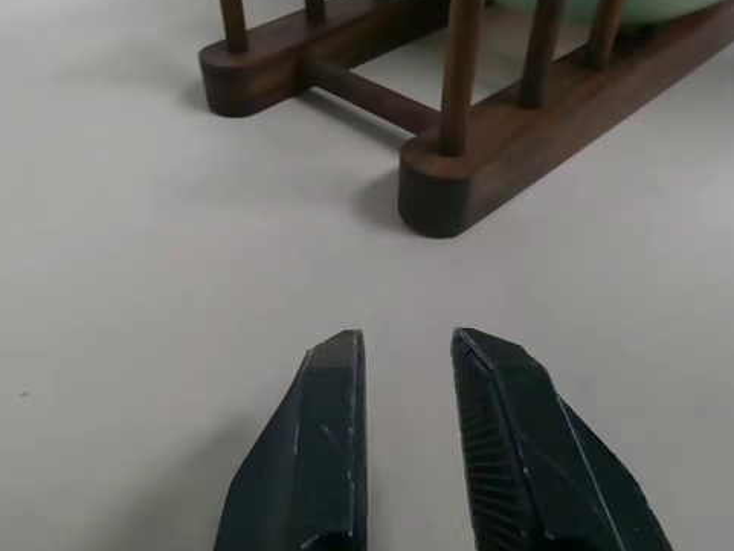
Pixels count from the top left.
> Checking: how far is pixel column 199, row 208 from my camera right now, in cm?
17.5
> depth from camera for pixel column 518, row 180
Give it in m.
0.178
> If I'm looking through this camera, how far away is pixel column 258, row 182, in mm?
185
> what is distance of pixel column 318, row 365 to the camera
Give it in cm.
8.2
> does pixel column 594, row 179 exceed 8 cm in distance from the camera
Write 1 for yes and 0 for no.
1
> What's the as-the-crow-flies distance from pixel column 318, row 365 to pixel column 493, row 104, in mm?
128
